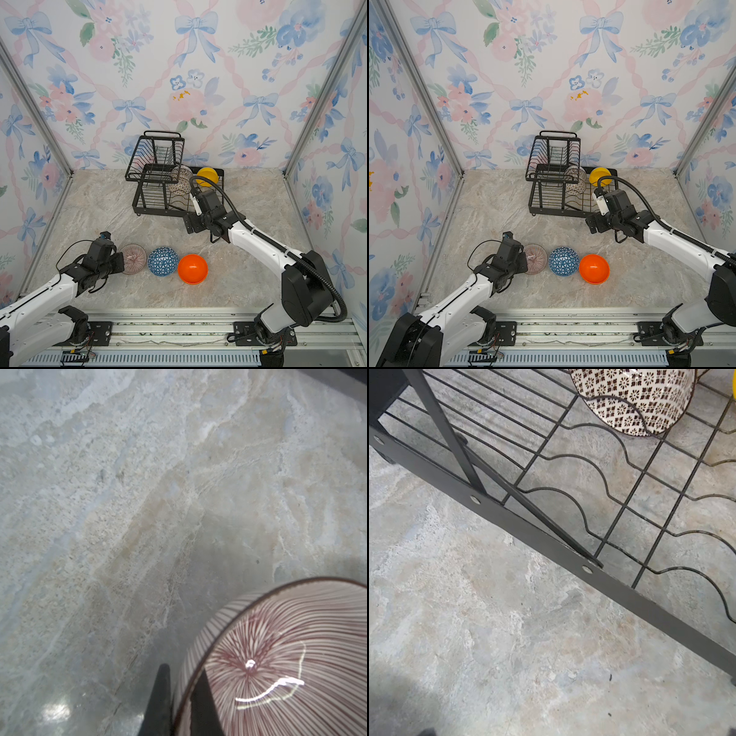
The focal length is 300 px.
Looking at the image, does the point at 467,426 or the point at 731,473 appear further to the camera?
the point at 467,426

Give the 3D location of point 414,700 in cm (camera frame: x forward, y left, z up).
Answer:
(24.2, 10.7, -11.0)

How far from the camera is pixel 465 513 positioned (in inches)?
11.45

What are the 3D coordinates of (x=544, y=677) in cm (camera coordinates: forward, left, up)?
(23.6, 0.6, -9.4)

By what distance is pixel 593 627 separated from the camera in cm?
24.3

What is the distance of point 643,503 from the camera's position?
267 mm

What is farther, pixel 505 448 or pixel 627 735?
pixel 505 448

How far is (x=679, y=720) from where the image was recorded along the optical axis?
21.3 centimetres

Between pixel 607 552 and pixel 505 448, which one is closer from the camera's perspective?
pixel 607 552

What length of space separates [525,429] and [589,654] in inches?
8.31

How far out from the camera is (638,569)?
0.250 metres

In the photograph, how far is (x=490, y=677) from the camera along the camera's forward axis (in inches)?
9.49

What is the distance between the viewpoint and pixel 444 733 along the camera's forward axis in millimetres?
232

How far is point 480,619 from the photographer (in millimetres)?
257

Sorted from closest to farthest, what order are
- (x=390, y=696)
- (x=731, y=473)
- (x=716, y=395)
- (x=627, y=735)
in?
(x=627, y=735) < (x=390, y=696) < (x=731, y=473) < (x=716, y=395)

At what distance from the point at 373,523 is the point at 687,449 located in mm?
300

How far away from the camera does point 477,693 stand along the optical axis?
0.238 metres

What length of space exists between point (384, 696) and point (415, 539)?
0.410ft

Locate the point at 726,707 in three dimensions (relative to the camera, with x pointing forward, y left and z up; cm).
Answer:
(21.2, -13.4, -11.2)

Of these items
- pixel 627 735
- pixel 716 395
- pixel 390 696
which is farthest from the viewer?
pixel 716 395

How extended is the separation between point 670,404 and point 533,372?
15.2cm

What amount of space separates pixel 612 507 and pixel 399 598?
0.653ft

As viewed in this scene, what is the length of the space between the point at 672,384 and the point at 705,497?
0.097 meters
